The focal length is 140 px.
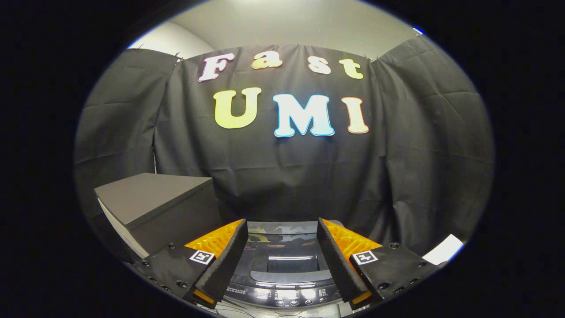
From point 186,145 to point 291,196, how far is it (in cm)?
78.2

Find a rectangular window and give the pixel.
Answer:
[292,263]

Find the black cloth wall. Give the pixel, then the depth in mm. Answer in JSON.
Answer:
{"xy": [397, 176], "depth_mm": 702}

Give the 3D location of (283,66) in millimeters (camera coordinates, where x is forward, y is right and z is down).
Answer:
(804, -15, -809)

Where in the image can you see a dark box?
[154,207]

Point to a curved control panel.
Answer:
(282,295)

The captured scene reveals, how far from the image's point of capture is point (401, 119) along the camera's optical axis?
2.220 ft

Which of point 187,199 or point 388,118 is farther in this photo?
point 388,118

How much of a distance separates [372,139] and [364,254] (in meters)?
0.979

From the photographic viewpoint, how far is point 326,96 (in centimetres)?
80.3

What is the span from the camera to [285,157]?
825mm

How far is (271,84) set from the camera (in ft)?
2.683

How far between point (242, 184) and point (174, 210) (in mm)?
634

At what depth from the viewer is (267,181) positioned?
826 mm

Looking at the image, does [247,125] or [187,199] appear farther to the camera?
[247,125]

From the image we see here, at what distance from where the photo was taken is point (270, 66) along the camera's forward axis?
2.644ft

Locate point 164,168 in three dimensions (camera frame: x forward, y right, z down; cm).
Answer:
(72.6, -82.3, 2.3)

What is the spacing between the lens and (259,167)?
2.741 feet

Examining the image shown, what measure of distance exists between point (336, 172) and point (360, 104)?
0.573 m

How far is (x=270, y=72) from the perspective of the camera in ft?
2.668
